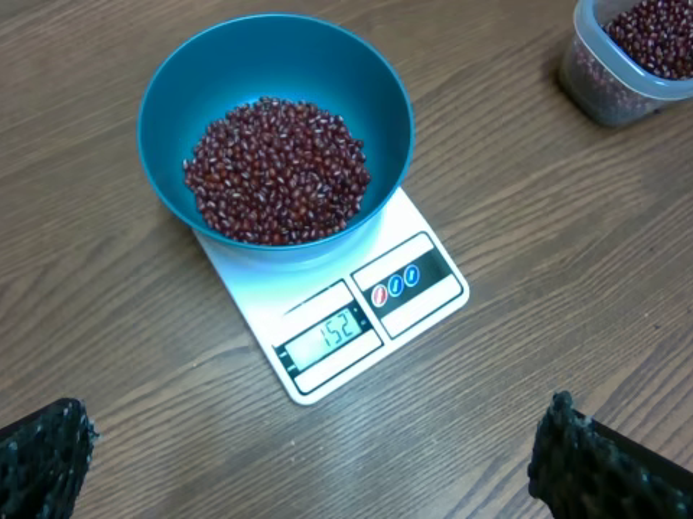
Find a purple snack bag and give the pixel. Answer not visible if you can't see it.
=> not visible
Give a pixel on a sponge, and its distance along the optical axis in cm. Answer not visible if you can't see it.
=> not visible
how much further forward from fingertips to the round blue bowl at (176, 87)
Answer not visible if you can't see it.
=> ~25.4 centimetres.
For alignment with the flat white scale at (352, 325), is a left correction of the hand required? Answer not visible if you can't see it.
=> No.
